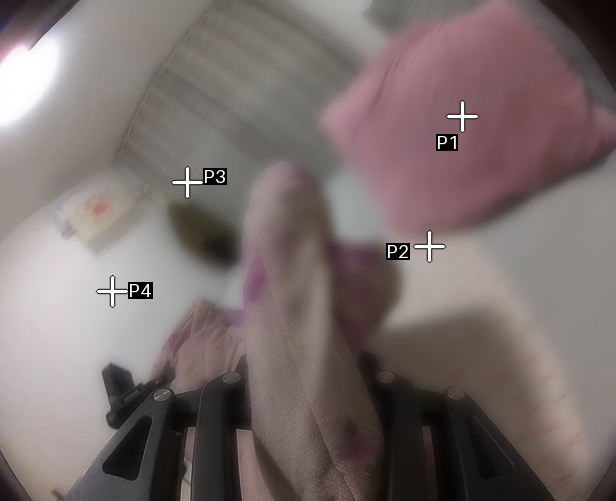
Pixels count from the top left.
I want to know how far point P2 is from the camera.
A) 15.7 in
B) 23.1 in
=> A
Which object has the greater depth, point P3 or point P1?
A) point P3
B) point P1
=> A
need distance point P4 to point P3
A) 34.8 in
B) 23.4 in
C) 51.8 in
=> C
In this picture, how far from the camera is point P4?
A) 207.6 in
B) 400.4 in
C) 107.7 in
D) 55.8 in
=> D
